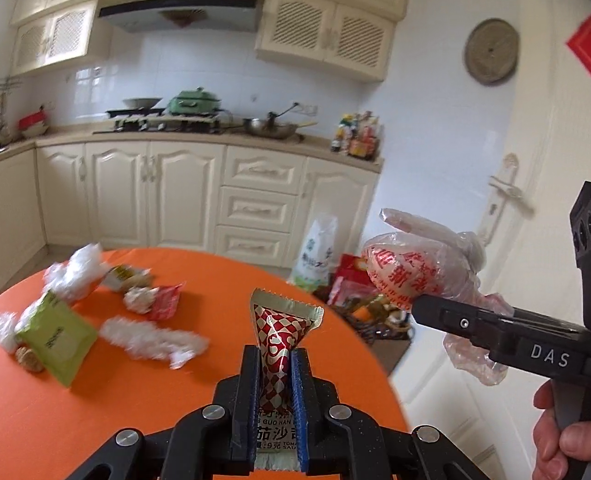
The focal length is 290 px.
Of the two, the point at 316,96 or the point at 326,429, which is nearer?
the point at 326,429

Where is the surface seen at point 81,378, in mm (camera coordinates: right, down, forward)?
(-239, 147, 237)

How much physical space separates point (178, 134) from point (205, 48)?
0.794 meters

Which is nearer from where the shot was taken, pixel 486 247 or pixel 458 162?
pixel 486 247

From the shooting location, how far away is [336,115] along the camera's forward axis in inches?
76.15

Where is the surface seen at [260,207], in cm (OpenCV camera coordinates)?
(-18.8, -18.0, 161.5)

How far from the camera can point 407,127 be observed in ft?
4.337

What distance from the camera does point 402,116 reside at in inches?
53.89

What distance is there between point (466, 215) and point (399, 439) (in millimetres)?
1007

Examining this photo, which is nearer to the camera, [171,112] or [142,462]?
[142,462]

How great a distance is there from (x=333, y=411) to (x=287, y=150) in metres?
1.514

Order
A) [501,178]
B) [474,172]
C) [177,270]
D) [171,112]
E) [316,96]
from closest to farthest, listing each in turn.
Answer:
[177,270] < [501,178] < [474,172] < [171,112] < [316,96]

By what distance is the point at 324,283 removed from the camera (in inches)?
60.17

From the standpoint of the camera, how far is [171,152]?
1.416m

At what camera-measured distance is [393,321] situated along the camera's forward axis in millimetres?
1127

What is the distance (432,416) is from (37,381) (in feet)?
2.961

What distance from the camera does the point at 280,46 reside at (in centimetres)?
142.2

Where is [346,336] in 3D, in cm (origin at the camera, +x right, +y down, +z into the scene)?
(7.5, 13.7, 40.3)

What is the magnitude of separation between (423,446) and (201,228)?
1676 mm

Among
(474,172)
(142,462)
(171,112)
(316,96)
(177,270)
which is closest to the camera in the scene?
(142,462)

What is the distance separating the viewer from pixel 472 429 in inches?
19.72

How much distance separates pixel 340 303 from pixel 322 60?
1.347m

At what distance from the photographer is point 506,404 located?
0.437 m
